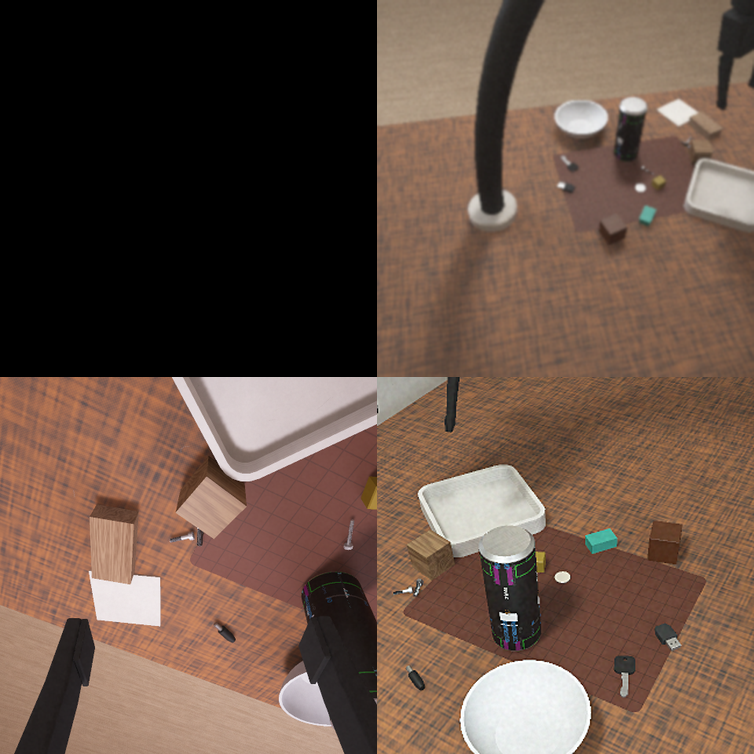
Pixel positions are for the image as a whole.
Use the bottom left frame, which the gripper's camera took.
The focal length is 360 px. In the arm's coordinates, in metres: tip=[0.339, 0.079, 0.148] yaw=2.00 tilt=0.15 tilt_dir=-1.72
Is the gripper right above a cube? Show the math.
Cube: at (211, 499)
Spot straight below the gripper: (212, 447)
Offset right in the picture ≈ 0.001 m
Offset up in the picture ≈ -0.024 m
Picture right, in the arm's axes = (cos(yaw), sin(yaw)) = (cos(2.00), sin(2.00)) = (-0.416, 0.909)
Picture up, in the arm's axes = (-sin(yaw), cos(yaw)) = (-0.909, -0.416)
Move = offset right × picture right + offset up × picture up = 0.001 × (-0.416, 0.909) + (-0.024) × (-0.909, -0.416) = (0.021, 0.011) m
Goal = tip + move = (0.339, 0.079) + (0.021, 0.011) = (0.360, 0.090) m
Length of the move = √(0.021² + 0.011²) = 0.024 m
Lined up (within 0.02 m)? 0.024 ≥ 0.02, so no
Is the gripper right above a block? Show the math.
Block: at (113, 543)
Spot straight below the gripper: (212, 447)
Offset right in the picture ≈ -0.080 m
Offset up in the picture ≈ -0.080 m
Picture right, in the arm's axes = (cos(yaw), sin(yaw)) = (cos(2.00), sin(2.00)) = (-0.416, 0.909)
Picture up, in the arm's axes = (-sin(yaw), cos(yaw)) = (-0.909, -0.416)
Move = offset right × picture right + offset up × picture up = -0.080 × (-0.416, 0.909) + (-0.080) × (-0.909, -0.416) = (0.106, -0.039) m
Goal = tip + move = (0.339, 0.079) + (0.106, -0.039) = (0.445, 0.040) m
Length of the move = √(0.106² + (-0.039)²) = 0.113 m
Lined up (within 0.02 m)? 0.113 ≥ 0.02, so no
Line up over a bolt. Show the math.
Bolt: at (199, 537)
Spot straight below the gripper: (212, 447)
Offset right in the picture ≈ -0.006 m
Offset up in the picture ≈ -0.079 m
Picture right, in the arm's axes = (cos(yaw), sin(yaw)) = (cos(2.00), sin(2.00)) = (-0.416, 0.909)
Picture up, in the arm's axes = (-sin(yaw), cos(yaw)) = (-0.909, -0.416)
Move = offset right × picture right + offset up × picture up = -0.006 × (-0.416, 0.909) + (-0.079) × (-0.909, -0.416) = (0.074, 0.027) m
Goal = tip + move = (0.339, 0.079) + (0.074, 0.027) = (0.413, 0.106) m
Length of the move = √(0.074² + 0.027²) = 0.079 m
Lined up before moving (within 0.02 m)? 0.079 ≥ 0.02, so no
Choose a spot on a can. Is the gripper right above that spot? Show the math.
Can: at (361, 643)
Spot straight below the gripper: (212, 447)
Offset right in the picture ≈ 0.116 m
Offset up in the picture ≈ -0.106 m
Picture right, in the arm's axes = (cos(yaw), sin(yaw)) = (cos(2.00), sin(2.00)) = (-0.416, 0.909)
Picture up, in the arm's axes = (-sin(yaw), cos(yaw)) = (-0.909, -0.416)
Move = offset right × picture right + offset up × picture up = 0.116 × (-0.416, 0.909) + (-0.106) × (-0.909, -0.416) = (0.048, 0.150) m
Goal = tip + move = (0.339, 0.079) + (0.048, 0.150) = (0.387, 0.229) m
Length of the move = √(0.048² + 0.150²) = 0.157 m
Lined up (within 0.02 m)? 0.157 ≥ 0.02, so no
